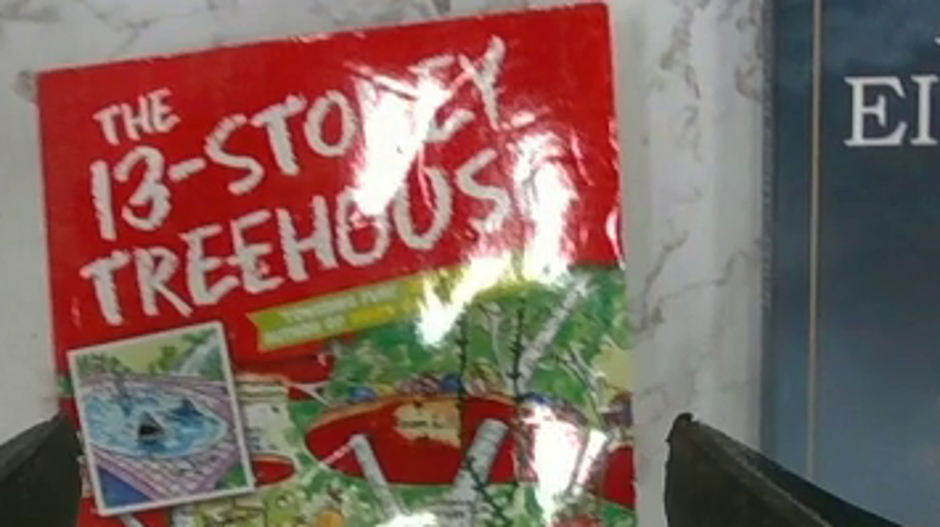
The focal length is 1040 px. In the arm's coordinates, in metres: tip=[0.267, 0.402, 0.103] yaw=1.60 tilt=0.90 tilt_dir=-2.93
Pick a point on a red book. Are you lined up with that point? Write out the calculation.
Red book: at (348, 462)
Going straight down, the gripper lands at: (444, 407)
Gap right in the picture: about -0.020 m
Gap up in the picture: about -0.012 m
Picture right, in the arm's axes = (cos(yaw), sin(yaw)) = (cos(1.60), sin(1.60)) = (-0.029, 1.000)
Picture up, in the arm's axes = (-sin(yaw), cos(yaw)) = (-1.000, -0.029)
Move = gap right * picture right + gap up * picture up = -0.020 * (-0.029, 1.000) + (-0.012) * (-1.000, -0.029) = (0.013, -0.020) m
New position = tip + move = (0.267, 0.402) + (0.013, -0.020) = (0.280, 0.382) m
Length of the move = sqrt(0.013^2 + (-0.020)^2) = 0.024 m
Lined up (within 0.02 m)? 0.024 >= 0.02, so no
